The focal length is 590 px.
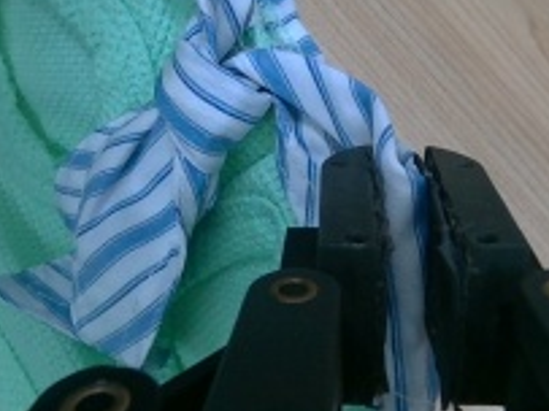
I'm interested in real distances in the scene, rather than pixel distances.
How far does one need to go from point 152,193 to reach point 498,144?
127mm

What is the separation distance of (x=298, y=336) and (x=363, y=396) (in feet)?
0.071

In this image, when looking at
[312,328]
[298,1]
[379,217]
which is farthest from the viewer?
[298,1]

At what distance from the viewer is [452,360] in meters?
0.076

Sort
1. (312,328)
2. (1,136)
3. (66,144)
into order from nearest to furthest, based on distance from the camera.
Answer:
(312,328) → (66,144) → (1,136)

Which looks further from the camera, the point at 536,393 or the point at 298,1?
the point at 298,1

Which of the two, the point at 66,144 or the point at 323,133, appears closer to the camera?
the point at 323,133

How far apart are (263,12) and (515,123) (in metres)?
0.119

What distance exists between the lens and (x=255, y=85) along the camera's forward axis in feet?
0.302

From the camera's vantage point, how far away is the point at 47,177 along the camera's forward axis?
0.152 meters

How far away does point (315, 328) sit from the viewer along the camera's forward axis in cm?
6.4

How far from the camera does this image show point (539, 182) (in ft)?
0.590

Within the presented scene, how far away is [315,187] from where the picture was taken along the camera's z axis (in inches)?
3.83

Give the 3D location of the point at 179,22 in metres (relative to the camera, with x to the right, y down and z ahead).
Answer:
(-0.017, -0.034, 0.110)

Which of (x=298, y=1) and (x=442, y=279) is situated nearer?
(x=442, y=279)

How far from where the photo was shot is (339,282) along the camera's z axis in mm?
75

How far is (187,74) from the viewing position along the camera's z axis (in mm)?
92

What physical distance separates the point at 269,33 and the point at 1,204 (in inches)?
4.32

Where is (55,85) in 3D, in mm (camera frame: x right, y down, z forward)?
(-47, -27, 133)

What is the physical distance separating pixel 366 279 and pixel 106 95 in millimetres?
70

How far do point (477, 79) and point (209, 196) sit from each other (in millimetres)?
125

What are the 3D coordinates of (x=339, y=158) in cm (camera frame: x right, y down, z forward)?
(1.0, -0.7, 9.0)

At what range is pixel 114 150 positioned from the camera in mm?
101
